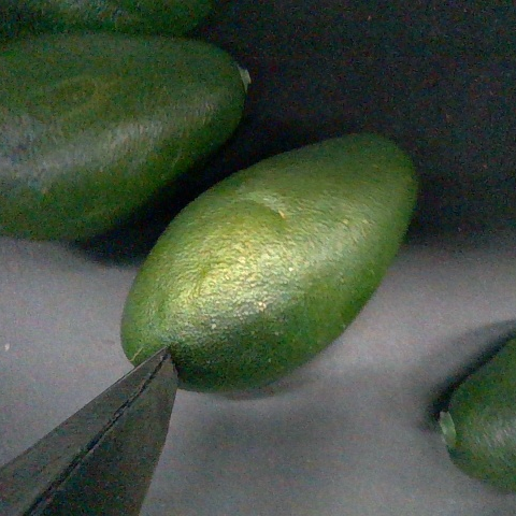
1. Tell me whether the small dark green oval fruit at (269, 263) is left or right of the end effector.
Left
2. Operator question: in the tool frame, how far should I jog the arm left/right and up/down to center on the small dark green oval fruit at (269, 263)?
17 mm to the left, 20 mm up
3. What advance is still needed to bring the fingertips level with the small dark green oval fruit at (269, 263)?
About 9 mm
